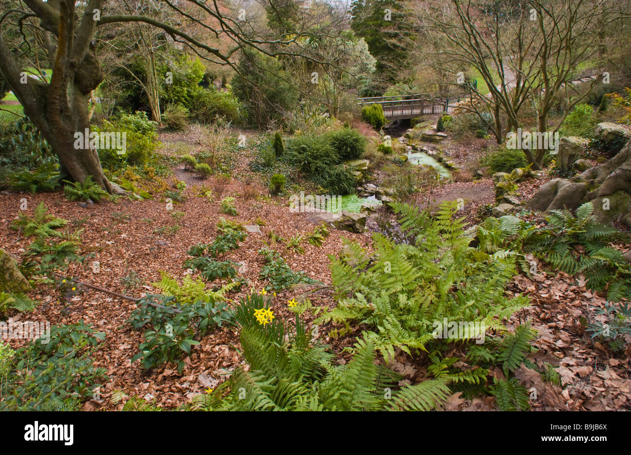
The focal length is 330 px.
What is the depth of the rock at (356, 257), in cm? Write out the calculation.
Edges: (345, 244), (368, 261)
Real size ≈ 26.5 cm
Size in pixels = sqrt((368 - 345)^2 + (261 - 244)^2) = 29 px
Distance from the camera = focal length * real size / size in pixels = 330 * 26.5 / 29 = 301.6 cm
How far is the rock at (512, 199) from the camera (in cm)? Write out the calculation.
Edges: (501, 198), (520, 203)
Real size ≈ 38.9 cm
Size in pixels = sqrt((520 - 501)^2 + (203 - 198)^2) = 20 px
Distance from the camera = focal length * real size / size in pixels = 330 * 38.9 / 20 = 641.9 cm
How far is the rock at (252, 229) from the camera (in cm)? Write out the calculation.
Edges: (243, 226), (260, 229)
Real size ≈ 33.1 cm
Size in pixels = sqrt((260 - 243)^2 + (229 - 226)^2) = 17 px
Distance from the camera = focal length * real size / size in pixels = 330 * 33.1 / 17 = 642.5 cm
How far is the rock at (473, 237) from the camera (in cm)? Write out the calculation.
Edges: (474, 225), (475, 247)
Real size ≈ 31.9 cm
Size in pixels = sqrt((475 - 474)^2 + (247 - 225)^2) = 22 px
Distance from the camera = focal length * real size / size in pixels = 330 * 31.9 / 22 = 478.5 cm
